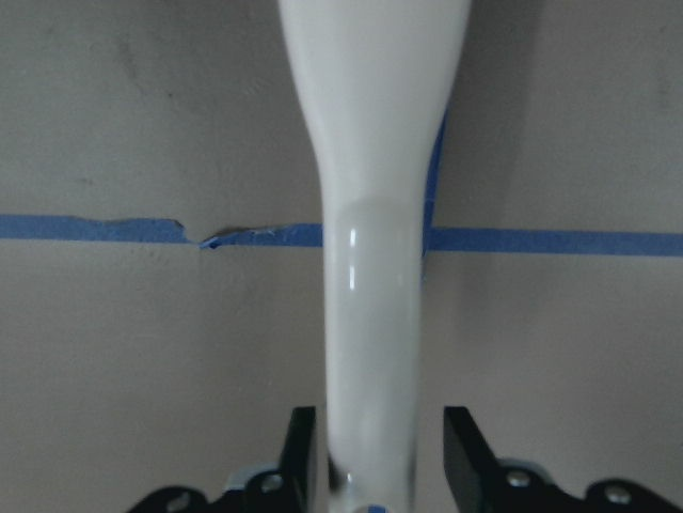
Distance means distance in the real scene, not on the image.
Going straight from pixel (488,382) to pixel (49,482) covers 229 millimetres.
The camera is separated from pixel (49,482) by 258 millimetres.
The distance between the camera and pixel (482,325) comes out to 201 millimetres.
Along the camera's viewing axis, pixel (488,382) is 219 millimetres out.
